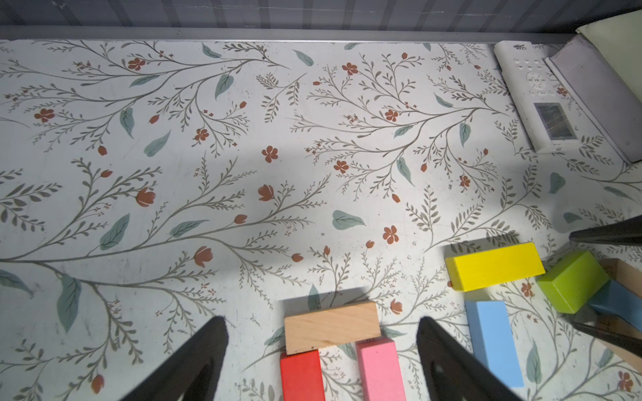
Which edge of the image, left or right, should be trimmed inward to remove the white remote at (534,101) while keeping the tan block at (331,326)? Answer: Right
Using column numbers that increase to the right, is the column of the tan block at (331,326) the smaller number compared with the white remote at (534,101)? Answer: Yes
